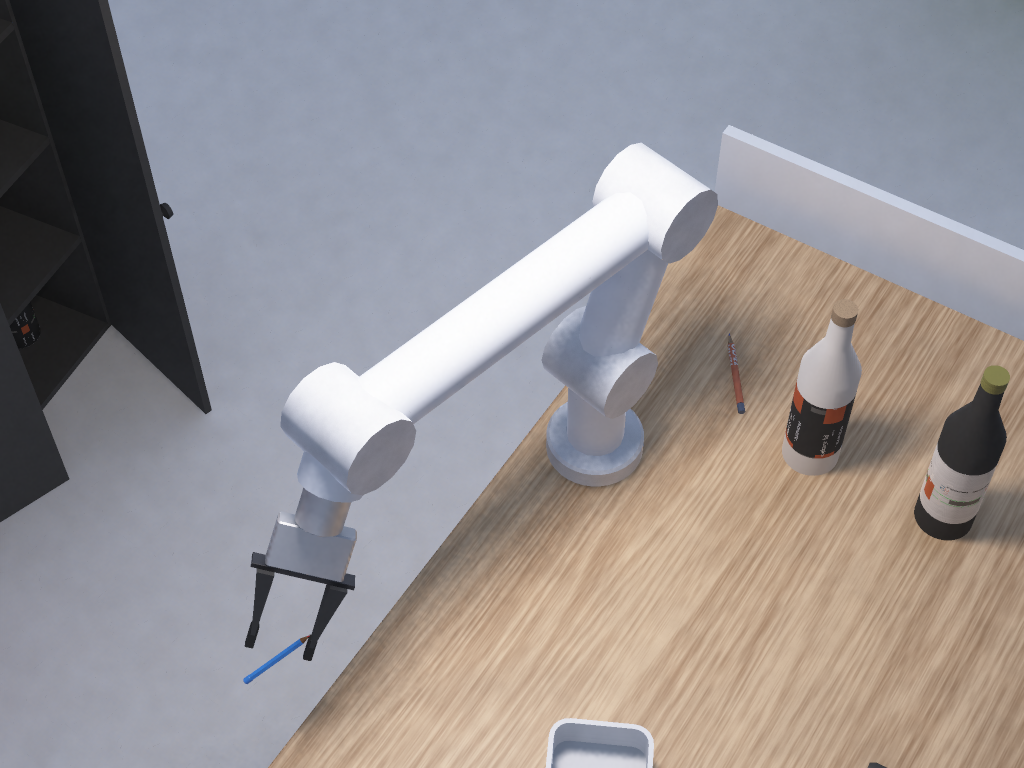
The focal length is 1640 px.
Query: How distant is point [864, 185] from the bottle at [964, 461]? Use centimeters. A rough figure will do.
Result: Looks like 54 cm.
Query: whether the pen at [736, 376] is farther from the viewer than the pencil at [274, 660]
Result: yes
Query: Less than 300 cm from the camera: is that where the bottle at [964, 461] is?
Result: yes
